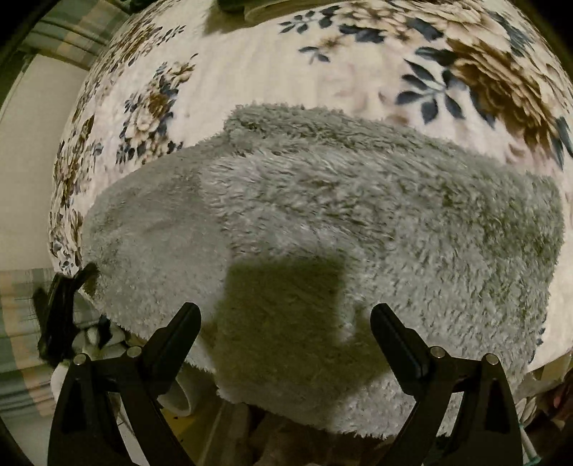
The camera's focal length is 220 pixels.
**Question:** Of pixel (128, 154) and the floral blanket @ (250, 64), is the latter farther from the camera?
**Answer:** no

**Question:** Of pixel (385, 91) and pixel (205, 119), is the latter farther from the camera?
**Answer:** yes

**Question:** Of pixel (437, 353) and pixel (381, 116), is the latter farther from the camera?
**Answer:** yes

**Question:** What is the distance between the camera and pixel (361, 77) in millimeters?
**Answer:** around 152 millimetres

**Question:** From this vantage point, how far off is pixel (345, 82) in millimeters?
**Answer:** around 158 millimetres

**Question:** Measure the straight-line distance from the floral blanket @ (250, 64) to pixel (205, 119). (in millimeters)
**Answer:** around 85 millimetres

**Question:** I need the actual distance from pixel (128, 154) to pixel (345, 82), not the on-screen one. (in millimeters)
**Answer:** around 324 millimetres

